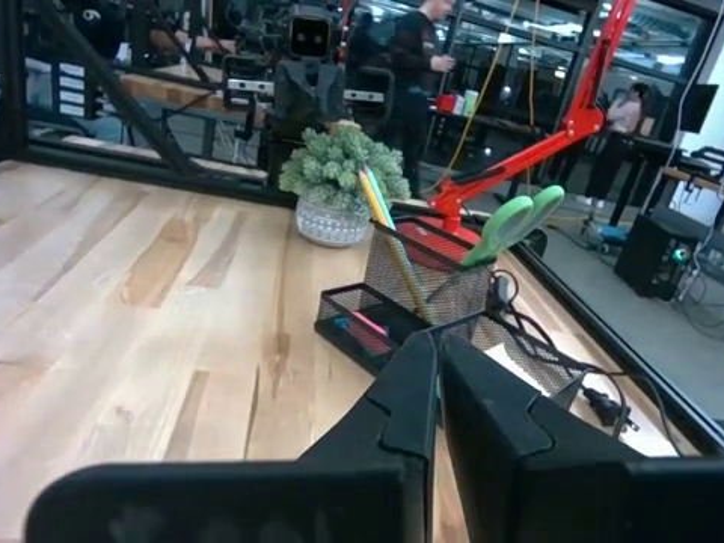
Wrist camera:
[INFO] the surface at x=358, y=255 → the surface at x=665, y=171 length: 363 centimetres.
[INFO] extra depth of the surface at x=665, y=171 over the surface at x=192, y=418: 308 centimetres.
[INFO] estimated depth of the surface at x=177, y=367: 36 centimetres.
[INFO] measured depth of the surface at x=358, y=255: 62 centimetres.
